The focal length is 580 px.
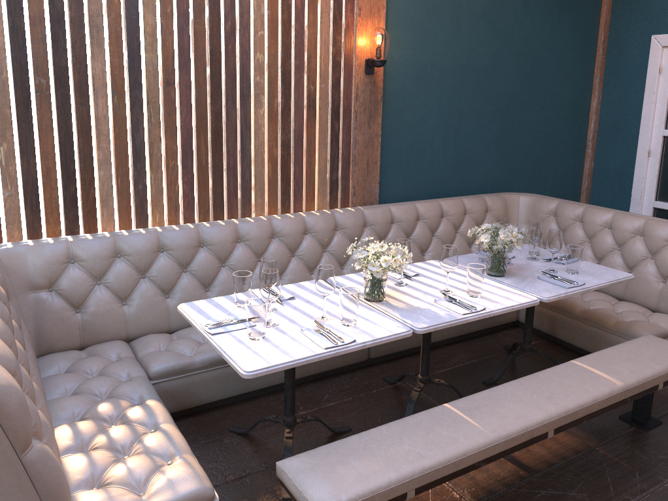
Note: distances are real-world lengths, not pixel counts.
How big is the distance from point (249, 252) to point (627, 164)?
375 cm

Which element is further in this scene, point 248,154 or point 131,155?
point 248,154

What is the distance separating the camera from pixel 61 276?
3080 mm

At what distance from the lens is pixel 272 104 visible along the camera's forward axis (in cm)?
371

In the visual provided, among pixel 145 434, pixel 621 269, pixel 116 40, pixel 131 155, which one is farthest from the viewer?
pixel 621 269

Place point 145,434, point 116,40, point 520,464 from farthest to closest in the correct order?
point 116,40, point 520,464, point 145,434

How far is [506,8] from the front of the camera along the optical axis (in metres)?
4.62

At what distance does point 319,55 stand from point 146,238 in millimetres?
1657

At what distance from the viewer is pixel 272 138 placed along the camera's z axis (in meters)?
3.77

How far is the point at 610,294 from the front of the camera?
163 inches

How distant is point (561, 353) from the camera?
388cm

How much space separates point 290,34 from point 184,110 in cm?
86

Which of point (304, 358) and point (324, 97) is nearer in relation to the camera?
point (304, 358)

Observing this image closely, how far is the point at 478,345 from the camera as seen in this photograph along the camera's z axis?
3.98 m

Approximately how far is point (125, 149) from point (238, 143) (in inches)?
28.1

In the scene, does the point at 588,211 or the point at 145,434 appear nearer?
the point at 145,434

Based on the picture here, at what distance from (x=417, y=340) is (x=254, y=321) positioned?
1.70 m

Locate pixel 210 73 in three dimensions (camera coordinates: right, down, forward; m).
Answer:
(-0.75, -1.08, 3.45)

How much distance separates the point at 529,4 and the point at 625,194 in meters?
1.99

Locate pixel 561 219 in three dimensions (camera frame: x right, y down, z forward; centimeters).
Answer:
(177, -24, 450)

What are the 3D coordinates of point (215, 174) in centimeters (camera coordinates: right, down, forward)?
(-75, -48, 363)

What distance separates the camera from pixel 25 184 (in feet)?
10.1

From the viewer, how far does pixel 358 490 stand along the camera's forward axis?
1.95 m
